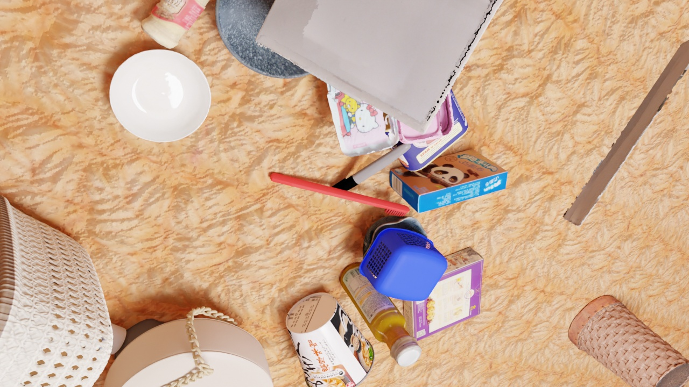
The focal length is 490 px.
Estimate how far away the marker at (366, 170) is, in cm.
68.1
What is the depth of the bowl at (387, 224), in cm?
77.3
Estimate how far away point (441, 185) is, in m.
0.72
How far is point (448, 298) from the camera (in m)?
0.88
